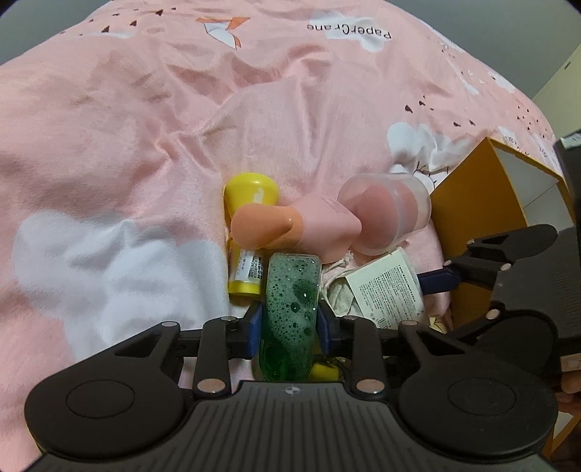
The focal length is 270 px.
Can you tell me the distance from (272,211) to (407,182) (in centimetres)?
13.7

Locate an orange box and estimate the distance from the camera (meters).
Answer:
[483, 203], 0.205 meters

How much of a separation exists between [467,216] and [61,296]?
0.314 metres

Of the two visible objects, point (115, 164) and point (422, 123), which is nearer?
point (115, 164)

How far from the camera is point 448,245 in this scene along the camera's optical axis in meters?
0.253

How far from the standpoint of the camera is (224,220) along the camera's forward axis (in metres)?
0.169

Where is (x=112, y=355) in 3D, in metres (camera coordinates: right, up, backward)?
(-0.057, -0.035, -0.067)

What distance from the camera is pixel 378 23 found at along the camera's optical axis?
407 millimetres

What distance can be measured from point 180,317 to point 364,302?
124 millimetres

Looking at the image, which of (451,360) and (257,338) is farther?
(257,338)

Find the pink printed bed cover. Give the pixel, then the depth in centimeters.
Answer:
(109,138), 12.2 centimeters

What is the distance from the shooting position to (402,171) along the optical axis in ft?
0.878

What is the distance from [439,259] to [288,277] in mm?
183

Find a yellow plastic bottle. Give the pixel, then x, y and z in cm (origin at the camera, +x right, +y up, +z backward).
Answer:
[250,188], at (-2.7, 3.6, -17.5)

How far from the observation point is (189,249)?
15.0 cm

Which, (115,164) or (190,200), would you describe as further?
(190,200)

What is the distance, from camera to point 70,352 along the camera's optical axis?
0.077m

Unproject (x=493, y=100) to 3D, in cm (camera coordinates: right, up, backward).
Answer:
(66.9, 47.4, -61.6)

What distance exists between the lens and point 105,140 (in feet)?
0.394

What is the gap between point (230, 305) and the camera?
16.4 centimetres

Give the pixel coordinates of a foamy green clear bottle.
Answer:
(291, 312)
